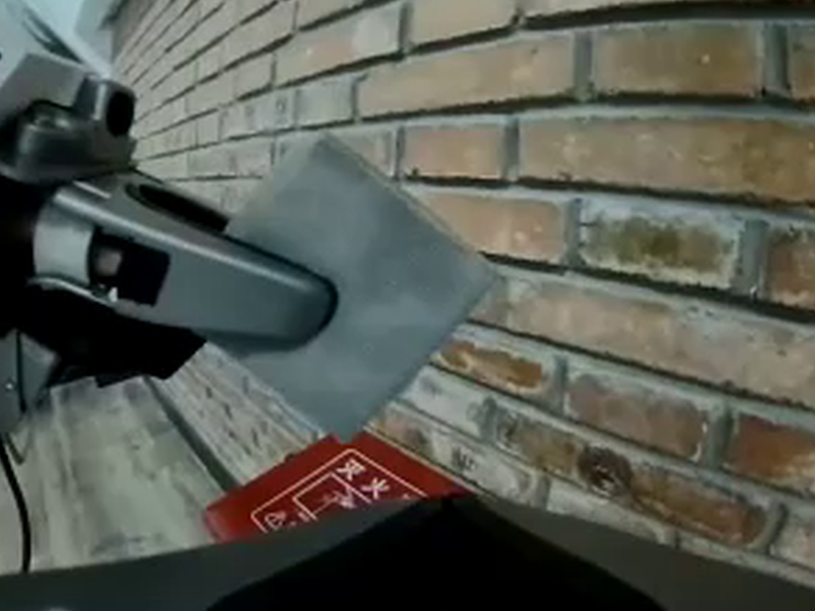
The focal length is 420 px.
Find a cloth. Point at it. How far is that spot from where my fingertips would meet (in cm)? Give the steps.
Where the fingertips would meet: at (429, 498), depth ≈ 10.7 cm
Cloth: at (355, 277), depth ≈ 15.9 cm
Ahead = object depth − fingertip depth = 15.9 − 10.7 = 5.2 cm
Right of the fingertips ≈ -3.1 cm
Down from the fingertips ≈ -6.2 cm
Total distance = √(ahead² + right² + down²) = √(5.2² + (-3.1)² + (-6.2)²) = 8.7 cm
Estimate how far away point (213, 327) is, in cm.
13.6
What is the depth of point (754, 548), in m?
0.244
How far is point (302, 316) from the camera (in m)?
0.152
